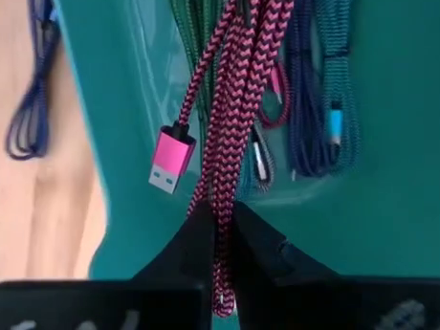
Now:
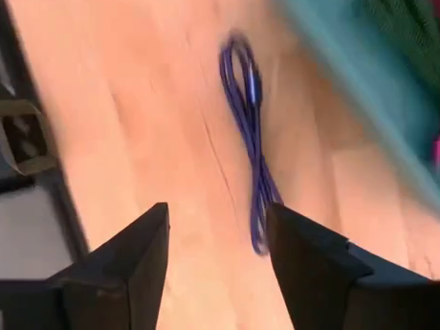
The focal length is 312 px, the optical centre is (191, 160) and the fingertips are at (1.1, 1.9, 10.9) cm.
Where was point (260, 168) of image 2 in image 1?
[36, 77]
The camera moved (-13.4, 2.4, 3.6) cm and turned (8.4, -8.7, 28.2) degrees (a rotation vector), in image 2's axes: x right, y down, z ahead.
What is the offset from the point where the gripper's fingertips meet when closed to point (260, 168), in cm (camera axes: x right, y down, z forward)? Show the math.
Match in image 1: (36, 77)
Lens distortion: small
With the camera's turn undone = (36, 77) rotated by (-8.4, 8.7, -28.2) degrees = (83, 192)
Parallax in x = 83 - 260 = -177 px
Pixels from centre = 83 - 191 = -108 px
Depth = (focal length * move right - pixels from centre * move ahead) / parallax = (312 * (-13.4) - (-108) * 3.6) / (-177) = (-4180.8 - (-388.8)) / (-177) = -3792 / (-177) = 21.4 cm
Right of the camera = (x - centre x) * depth / focal length = (260 - 191) * 21.4 / 312 = 4.7 cm
Down from the camera = (y - centre y) * depth / focal length = (168 - 160) * 21.4 / 312 = 0.5 cm
From the fingertips = (right, down, depth) - fingertips = (4.7, 0.5, 21.4) - (1.1, 1.9, 10.9) = (3.6, -1.4, 10.5) cm
Between the fingers? no
